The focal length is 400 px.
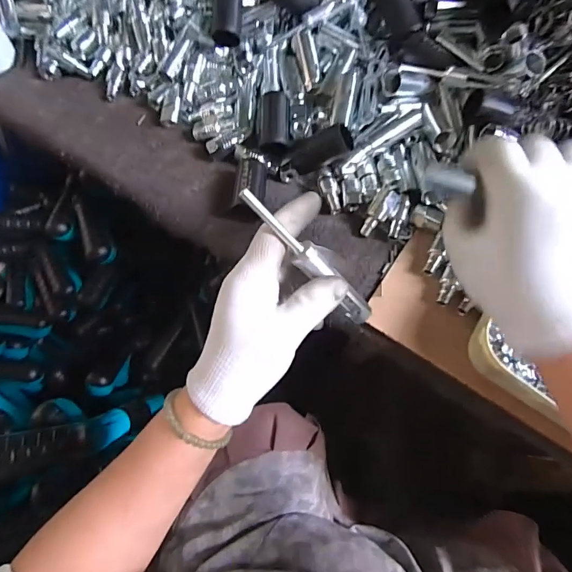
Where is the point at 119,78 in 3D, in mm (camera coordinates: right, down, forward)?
(-201, -250, 485)

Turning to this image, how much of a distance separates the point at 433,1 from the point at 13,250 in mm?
667

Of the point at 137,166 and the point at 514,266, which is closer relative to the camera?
the point at 514,266

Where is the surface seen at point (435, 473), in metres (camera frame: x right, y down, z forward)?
(0.306, 0.385, 0.827)

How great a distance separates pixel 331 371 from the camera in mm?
885

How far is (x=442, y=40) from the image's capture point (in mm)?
472

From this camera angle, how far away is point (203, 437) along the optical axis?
27.0cm

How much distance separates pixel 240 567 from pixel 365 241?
345 mm

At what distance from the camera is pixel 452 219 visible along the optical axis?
27.2cm

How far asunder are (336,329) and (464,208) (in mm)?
174

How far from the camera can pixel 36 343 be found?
2.125 ft

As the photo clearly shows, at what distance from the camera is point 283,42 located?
499mm

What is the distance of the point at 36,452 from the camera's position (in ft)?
1.198

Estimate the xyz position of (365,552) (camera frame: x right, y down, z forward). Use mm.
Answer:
(84, 282, 427)

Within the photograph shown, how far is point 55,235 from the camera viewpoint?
56.1 centimetres

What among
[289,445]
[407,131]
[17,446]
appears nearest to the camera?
[17,446]

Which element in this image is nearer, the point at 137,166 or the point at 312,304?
the point at 312,304

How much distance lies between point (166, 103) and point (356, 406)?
2.310 ft

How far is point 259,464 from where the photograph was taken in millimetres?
464

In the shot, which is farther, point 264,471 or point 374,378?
point 374,378

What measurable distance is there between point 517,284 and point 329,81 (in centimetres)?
33.3

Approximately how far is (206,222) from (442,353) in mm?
266

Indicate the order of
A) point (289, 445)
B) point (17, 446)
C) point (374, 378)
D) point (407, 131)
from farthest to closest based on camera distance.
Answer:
point (374, 378) → point (289, 445) → point (407, 131) → point (17, 446)
